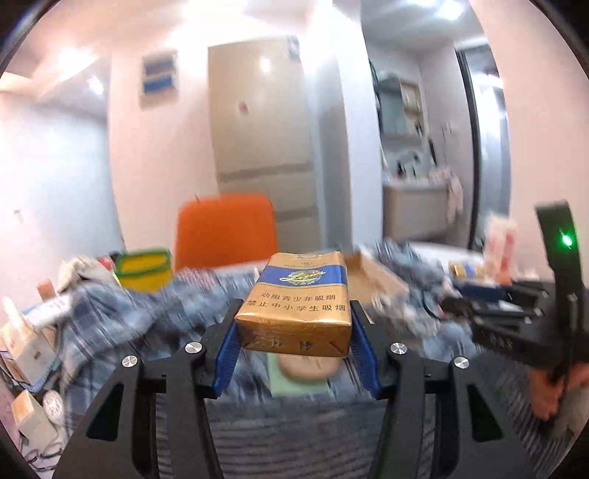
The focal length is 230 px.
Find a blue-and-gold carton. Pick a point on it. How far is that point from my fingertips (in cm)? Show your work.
Where the fingertips would meet: pixel (292, 305), depth: about 13.1 cm
Blue-and-gold carton: pixel (295, 310), depth: about 10.0 cm
Forward = object depth - fingertip depth = 10.0 - 13.1 = -3.1 cm
Right of the fingertips: about 0.1 cm
Down from the fingertips: about -0.6 cm
Total distance = sqrt(forward^2 + right^2 + down^2) = sqrt((-3.1)^2 + 0.1^2 + (-0.6)^2) = 3.2 cm
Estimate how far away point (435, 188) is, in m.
1.476
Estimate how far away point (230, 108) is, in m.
0.967
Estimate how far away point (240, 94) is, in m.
0.950
